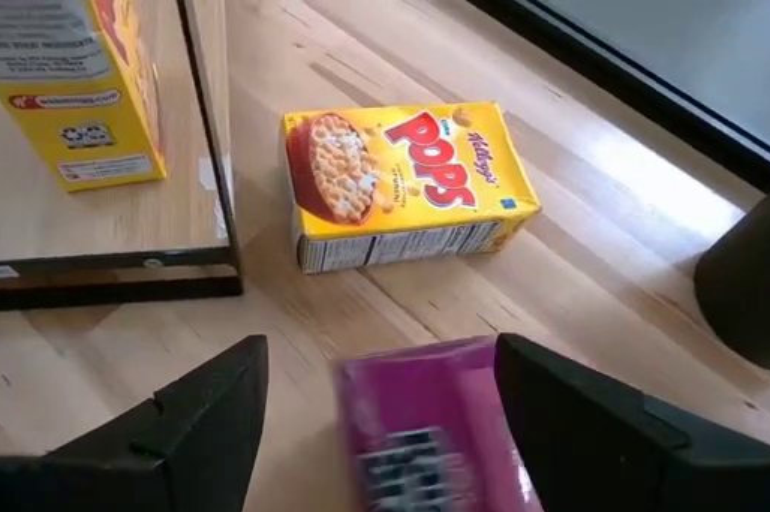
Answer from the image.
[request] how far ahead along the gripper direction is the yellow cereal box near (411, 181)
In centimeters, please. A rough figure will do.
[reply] I'd say 14 cm.
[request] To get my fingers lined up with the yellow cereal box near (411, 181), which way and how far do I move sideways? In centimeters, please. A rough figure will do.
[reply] About 2 cm to the right, I think.
